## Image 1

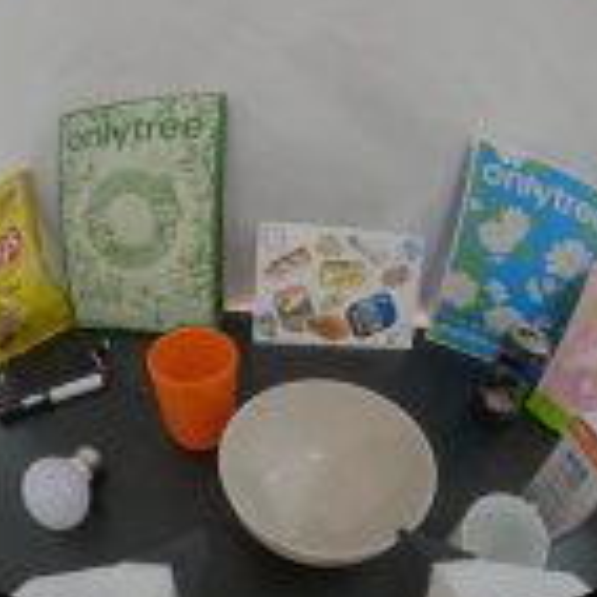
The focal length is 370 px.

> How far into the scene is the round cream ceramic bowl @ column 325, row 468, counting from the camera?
28.9 cm
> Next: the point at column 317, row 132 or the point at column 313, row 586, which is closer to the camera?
the point at column 313, row 586
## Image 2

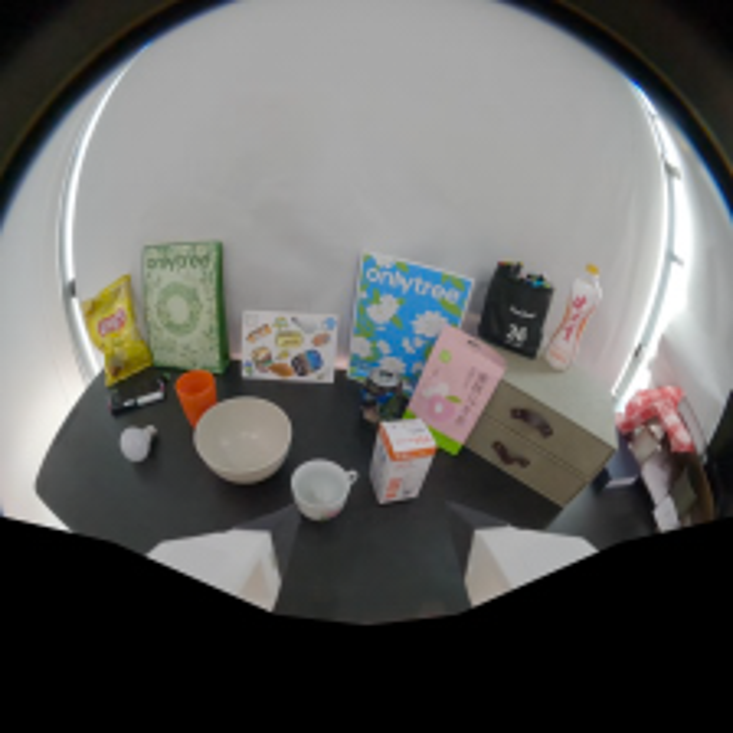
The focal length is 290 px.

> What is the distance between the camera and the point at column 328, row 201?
44.6 cm
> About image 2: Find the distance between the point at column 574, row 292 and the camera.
40.8 cm
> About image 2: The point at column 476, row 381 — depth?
45.4 cm
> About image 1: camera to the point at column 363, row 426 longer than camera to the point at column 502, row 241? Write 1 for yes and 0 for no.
0
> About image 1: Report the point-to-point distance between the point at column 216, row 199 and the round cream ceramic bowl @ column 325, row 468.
29.3 cm
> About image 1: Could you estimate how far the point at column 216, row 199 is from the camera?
38.4 cm
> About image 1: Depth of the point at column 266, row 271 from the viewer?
43.6 cm
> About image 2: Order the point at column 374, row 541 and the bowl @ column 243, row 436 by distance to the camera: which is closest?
the point at column 374, row 541
